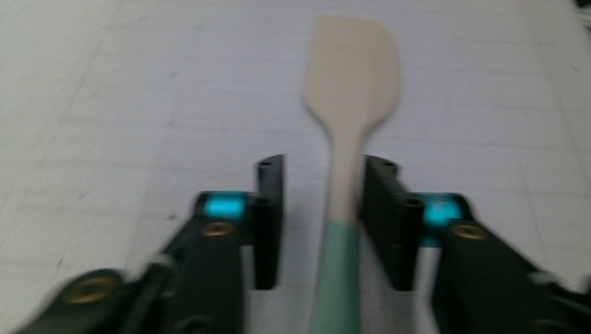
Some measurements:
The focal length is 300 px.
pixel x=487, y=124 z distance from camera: 12.7 centimeters.
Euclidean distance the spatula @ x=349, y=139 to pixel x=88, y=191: 10.3 centimeters.
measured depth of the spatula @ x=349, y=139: 12.2 centimeters.
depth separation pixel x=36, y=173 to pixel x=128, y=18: 3.8 centimeters.
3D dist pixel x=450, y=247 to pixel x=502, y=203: 6.9 centimeters.
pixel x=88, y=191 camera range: 11.5 centimeters.
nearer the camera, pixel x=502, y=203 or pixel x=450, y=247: Pixel x=450, y=247.
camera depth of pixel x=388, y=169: 8.7 centimeters.
